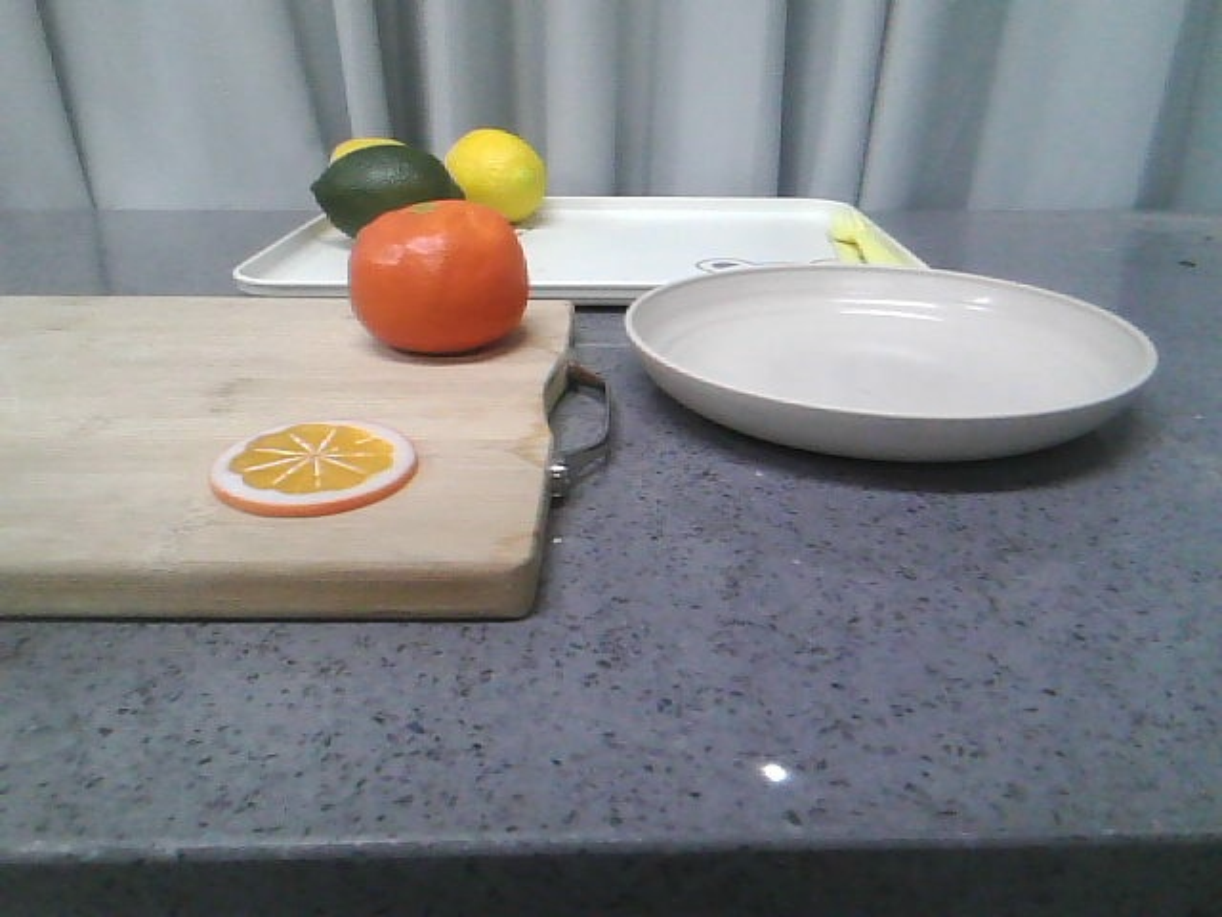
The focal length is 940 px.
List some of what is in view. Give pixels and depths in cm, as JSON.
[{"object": "beige round plate", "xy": [1005, 358], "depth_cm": 40.6}, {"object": "orange toy mandarin", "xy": [430, 276], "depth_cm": 34.3}, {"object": "grey curtain", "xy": [107, 106], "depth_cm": 74.1}, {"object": "metal cutting board handle", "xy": [568, 375], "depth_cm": 37.8}]
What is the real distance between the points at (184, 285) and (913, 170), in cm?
61.5
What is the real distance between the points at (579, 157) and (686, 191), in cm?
9.3
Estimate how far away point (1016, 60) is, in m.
0.78
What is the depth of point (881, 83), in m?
0.73
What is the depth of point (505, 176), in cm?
64.5
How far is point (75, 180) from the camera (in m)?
0.74
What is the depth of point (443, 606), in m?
0.23
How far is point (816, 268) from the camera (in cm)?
45.9
